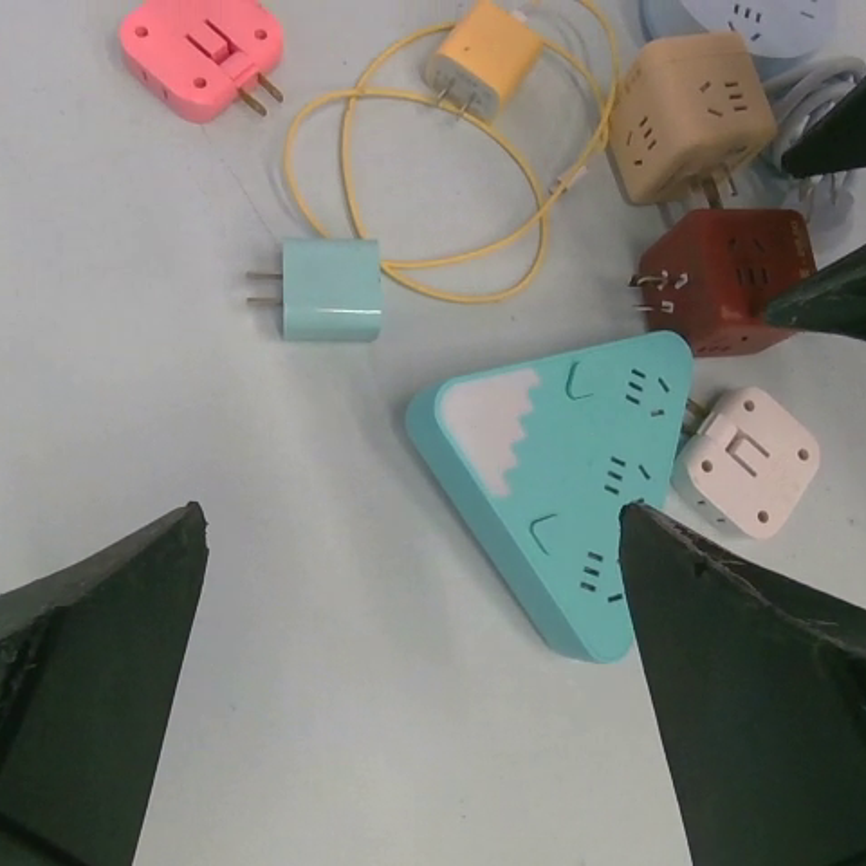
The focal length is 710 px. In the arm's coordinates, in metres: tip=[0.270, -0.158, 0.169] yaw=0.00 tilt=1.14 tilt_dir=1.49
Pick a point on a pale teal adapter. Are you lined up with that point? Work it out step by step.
Pale teal adapter: pixel (540, 450)
Going straight down, the gripper lands at: (348, 570)
Error right in the picture ~ 0.074 m
Error up in the picture ~ 0.046 m
Picture right, in the arm's axes = (cos(yaw), sin(yaw)) = (cos(0.00), sin(0.00)) = (1.000, 0.000)
Picture up, in the arm's axes = (-sin(yaw), cos(yaw)) = (0.000, 1.000)
Move = error right * picture right + error up * picture up = 0.074 * (1.000, 0.000) + 0.046 * (0.000, 1.000) = (0.074, 0.046) m
New position = tip + move = (0.270, -0.158) + (0.074, 0.046) = (0.344, -0.112) m
Distance to move = sqrt(0.074**2 + 0.046**2) = 0.087 m
Lined up (within 0.02 m)? 0.087 >= 0.02, so no
